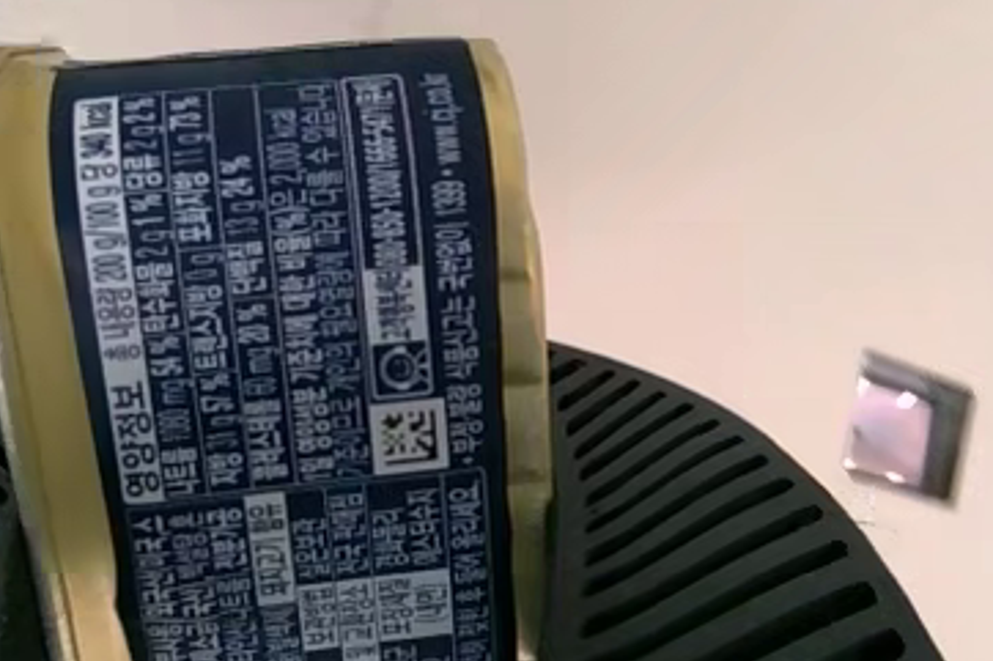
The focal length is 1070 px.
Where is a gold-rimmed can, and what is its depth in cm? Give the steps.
Position in the image: (308, 492)
Edge pixels: (20, 499), (546, 403)
Apparent size = √((546 - 20)² + (499 - 403)²) = 535 px
Physical size ≈ 4.8 cm
Distance = focal length × physical size / apparent size = 1070 × 4.8 / 535 = 9.6 cm
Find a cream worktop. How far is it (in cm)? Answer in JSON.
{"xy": [667, 133], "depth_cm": 40.8}
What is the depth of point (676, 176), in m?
0.41
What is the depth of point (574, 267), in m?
0.39
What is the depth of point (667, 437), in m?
0.11
